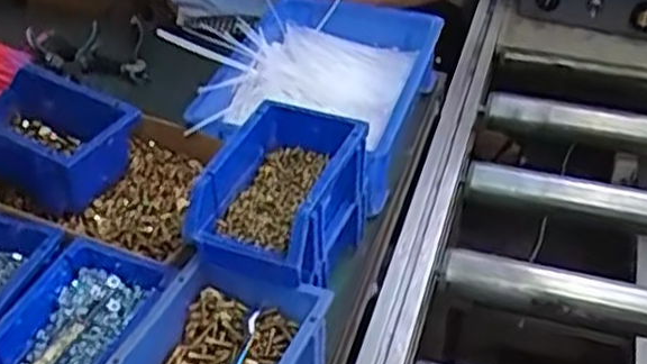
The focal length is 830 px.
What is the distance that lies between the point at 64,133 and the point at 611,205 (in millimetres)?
578

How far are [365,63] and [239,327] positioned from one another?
408 millimetres

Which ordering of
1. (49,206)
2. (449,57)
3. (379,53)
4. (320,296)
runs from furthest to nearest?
1. (449,57)
2. (379,53)
3. (49,206)
4. (320,296)

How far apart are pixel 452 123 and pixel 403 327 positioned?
0.34m

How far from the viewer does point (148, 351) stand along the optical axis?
62.3cm

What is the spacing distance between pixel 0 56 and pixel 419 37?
484mm

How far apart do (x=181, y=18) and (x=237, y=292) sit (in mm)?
758

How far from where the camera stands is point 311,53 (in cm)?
96.8

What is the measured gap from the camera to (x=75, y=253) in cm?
68.8

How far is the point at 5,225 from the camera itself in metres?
0.71

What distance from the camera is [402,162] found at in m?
0.87

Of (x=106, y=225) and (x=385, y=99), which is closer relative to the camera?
(x=106, y=225)

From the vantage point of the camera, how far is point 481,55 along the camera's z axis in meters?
1.15

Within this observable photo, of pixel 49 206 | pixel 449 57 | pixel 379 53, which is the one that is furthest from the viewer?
pixel 449 57

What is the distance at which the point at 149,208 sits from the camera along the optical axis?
767 millimetres

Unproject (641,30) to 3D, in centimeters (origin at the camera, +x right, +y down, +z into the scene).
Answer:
(41.7, -19.8, 108.2)

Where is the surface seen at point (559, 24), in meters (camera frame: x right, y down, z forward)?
(0.326, -0.217, 1.137)

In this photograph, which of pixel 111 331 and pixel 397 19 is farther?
pixel 397 19

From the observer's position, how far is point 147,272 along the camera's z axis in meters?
0.68

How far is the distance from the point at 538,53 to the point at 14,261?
738mm

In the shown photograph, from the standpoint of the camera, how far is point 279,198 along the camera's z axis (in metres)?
0.71

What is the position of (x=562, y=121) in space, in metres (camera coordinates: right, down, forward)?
(0.294, -0.074, 1.017)

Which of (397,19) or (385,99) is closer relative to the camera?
(385,99)
